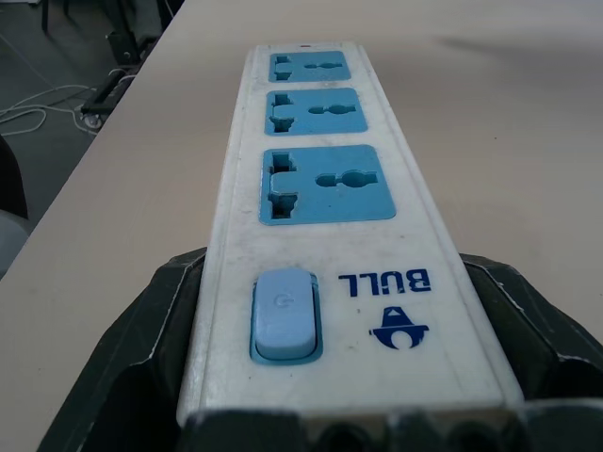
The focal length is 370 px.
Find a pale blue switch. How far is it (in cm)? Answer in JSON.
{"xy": [284, 306], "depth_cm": 6.4}
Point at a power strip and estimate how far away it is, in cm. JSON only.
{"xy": [334, 258], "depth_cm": 7.4}
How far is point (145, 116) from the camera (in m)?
0.195
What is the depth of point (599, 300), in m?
0.118
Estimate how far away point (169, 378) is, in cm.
6.1
